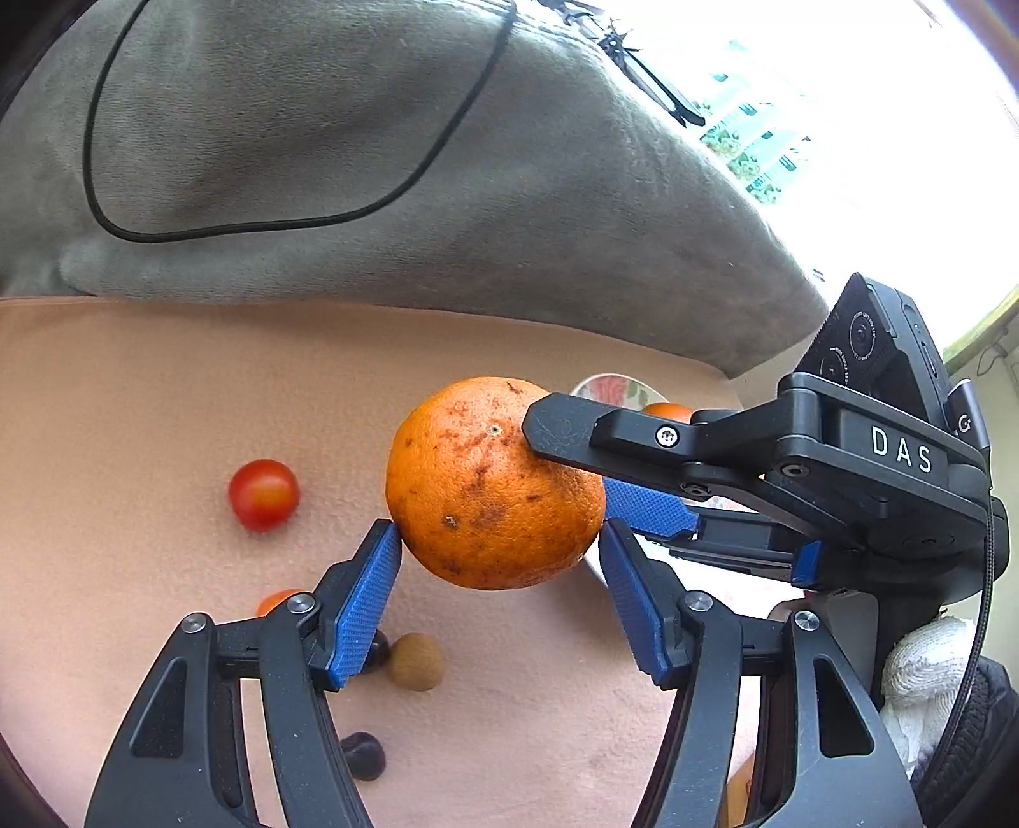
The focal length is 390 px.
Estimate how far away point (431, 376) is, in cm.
24.4
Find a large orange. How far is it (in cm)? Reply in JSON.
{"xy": [490, 516], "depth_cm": 10.0}
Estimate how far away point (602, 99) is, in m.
0.13
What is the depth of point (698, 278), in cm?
26.6
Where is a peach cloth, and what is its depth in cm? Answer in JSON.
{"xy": [514, 697], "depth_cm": 18.3}
